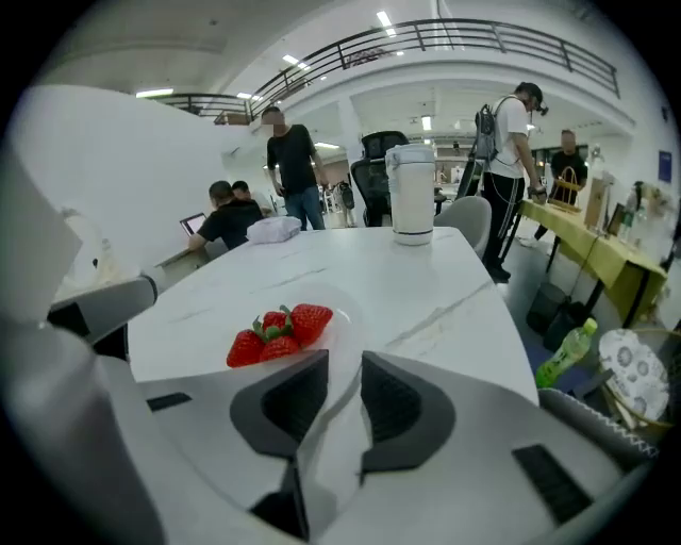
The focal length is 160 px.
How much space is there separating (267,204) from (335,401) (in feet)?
6.35

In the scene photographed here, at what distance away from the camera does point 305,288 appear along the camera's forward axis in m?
0.23

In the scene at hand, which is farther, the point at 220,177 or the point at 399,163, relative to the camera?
the point at 220,177

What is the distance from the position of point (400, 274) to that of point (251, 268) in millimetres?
318

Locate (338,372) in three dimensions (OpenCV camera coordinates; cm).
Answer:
(-0.4, 8.0, 11.8)

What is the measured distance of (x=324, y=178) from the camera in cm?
150.3

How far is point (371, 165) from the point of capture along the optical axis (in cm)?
90.8

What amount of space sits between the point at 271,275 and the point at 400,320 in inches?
9.67

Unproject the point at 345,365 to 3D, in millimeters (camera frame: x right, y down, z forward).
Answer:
(1, 76, 122)

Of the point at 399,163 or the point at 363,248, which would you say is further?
the point at 363,248

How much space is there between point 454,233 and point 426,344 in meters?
0.32

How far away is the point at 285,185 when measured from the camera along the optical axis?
57.24 inches

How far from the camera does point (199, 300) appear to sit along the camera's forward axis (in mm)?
255

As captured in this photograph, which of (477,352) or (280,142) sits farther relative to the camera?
(280,142)

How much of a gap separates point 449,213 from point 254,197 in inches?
71.38

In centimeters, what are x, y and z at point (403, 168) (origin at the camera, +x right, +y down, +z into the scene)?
(10.1, -17.6, 23.3)

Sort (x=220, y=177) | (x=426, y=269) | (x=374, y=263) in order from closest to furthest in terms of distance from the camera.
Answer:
(x=426, y=269)
(x=374, y=263)
(x=220, y=177)

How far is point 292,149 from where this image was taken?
1.25 m

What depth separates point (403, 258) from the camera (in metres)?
0.27

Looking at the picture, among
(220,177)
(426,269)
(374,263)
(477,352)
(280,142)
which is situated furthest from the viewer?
(220,177)

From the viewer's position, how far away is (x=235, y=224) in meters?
0.97

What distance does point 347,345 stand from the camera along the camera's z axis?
0.459ft

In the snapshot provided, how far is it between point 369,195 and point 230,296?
1.08m
